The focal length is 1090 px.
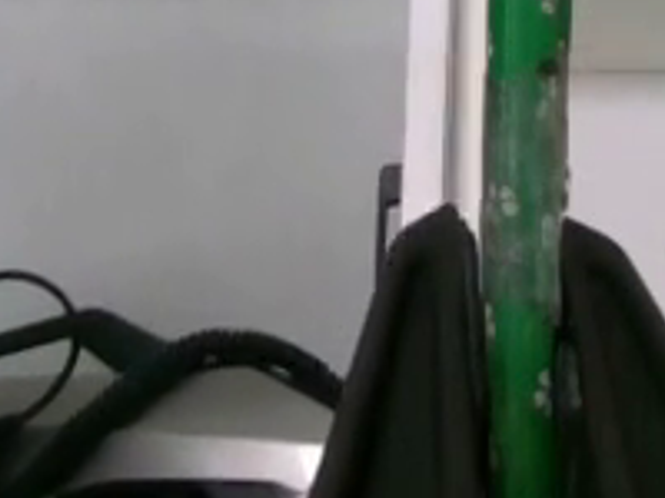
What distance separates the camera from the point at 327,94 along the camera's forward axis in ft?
3.53

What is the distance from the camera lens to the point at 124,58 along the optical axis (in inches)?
45.20

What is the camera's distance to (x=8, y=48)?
46.77 inches

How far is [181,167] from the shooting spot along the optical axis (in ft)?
3.60

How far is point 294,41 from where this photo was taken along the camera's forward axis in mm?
1102

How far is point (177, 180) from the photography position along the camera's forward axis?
1.09 metres

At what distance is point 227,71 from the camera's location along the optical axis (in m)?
1.11

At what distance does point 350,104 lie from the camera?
106.9cm
